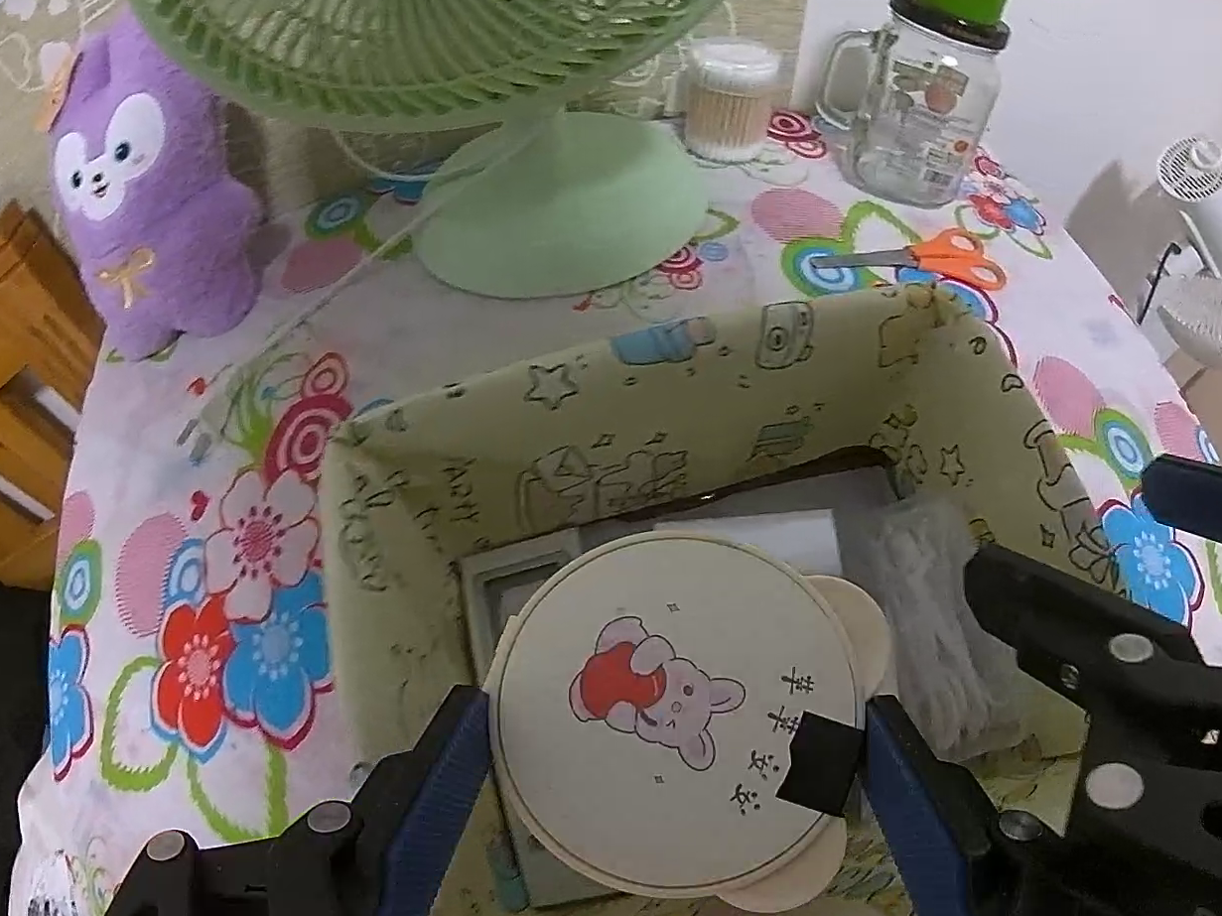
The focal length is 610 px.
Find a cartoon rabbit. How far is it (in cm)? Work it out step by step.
Location: (633, 684)
Endpoints: (589, 659), (711, 719)
Span in the image = sqrt((711 - 589)^2 + (719 - 659)^2) = 136 px
True span: about 2.6 cm
Distance = focal length * true span / span in the image = 610 * 2.6 / 136 = 11.7 cm
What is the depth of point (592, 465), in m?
0.18
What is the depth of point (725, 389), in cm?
17.4
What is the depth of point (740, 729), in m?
0.11
